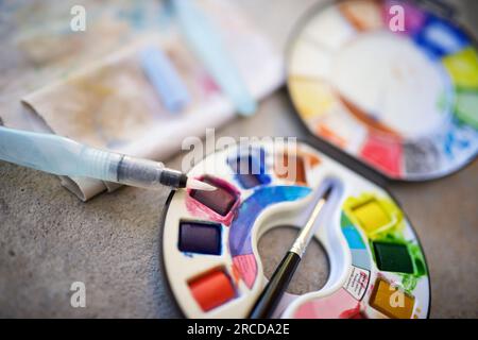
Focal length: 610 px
[request] Can the hand, opened 0.043 meters, get around the magenta paint pan at (215, 200)?
(A) No
(B) Yes
[reply] (B) Yes
[request] Give the depth of the printed label on palette relative to the camera.
(A) 0.283 meters
(B) 0.153 meters
(C) 0.083 meters
[reply] (A) 0.283 meters
[request] Need the paint tin at (289, 200)'s length.
(A) 0.123 meters
(B) 0.198 meters
[reply] (A) 0.123 meters
[request] Width of the printed label on palette please.
[reply] 0.009 meters
[request] I'd like to know the distance between the paint tin at (289, 200) and the paintbrush at (288, 266).
(A) 0.036 meters
(B) 0.061 meters
(C) 0.012 meters
(D) 0.021 meters
[reply] (A) 0.036 meters
